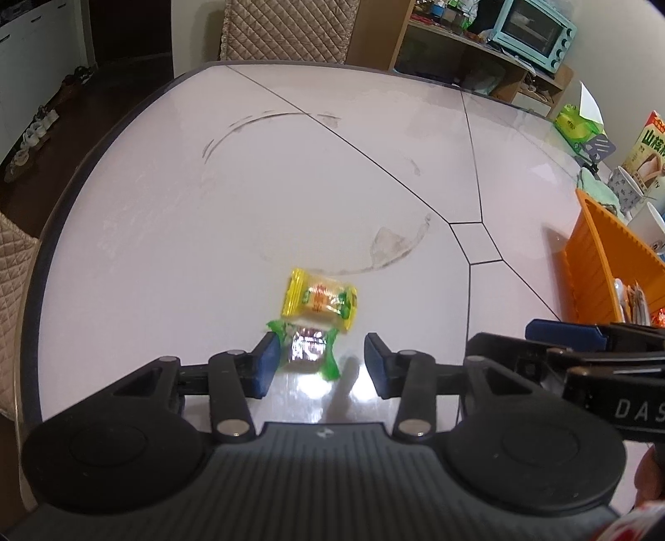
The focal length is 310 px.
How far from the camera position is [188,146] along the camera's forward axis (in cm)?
26.2

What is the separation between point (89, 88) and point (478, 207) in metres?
2.692

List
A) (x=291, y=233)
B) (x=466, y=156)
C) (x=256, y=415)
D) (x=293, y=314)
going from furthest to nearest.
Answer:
(x=466, y=156)
(x=291, y=233)
(x=293, y=314)
(x=256, y=415)

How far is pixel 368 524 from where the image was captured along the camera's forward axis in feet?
0.116

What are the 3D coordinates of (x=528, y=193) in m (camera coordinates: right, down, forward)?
(0.266, -0.091, 0.334)

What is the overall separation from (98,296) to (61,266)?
51 millimetres

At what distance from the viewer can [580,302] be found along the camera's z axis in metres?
0.229

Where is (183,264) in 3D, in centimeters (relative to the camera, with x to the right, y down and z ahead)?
(-9.6, 0.1, 19.5)

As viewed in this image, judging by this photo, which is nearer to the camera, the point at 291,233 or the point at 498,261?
the point at 291,233

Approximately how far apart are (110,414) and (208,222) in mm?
179

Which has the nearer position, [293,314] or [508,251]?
[293,314]

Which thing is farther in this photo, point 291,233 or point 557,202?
point 557,202

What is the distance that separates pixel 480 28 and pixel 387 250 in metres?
1.226

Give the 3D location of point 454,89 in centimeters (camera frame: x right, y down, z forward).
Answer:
(25.0, -33.4, 49.1)

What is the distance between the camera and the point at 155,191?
0.224m

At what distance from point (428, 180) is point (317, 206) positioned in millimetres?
127

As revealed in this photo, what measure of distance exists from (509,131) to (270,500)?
587 mm

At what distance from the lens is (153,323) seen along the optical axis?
168 millimetres

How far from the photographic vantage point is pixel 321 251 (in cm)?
22.1

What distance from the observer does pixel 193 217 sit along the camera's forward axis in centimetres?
21.7

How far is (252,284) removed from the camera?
0.196 m

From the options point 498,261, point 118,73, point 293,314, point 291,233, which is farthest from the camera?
point 118,73

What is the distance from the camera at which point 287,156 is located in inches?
10.75
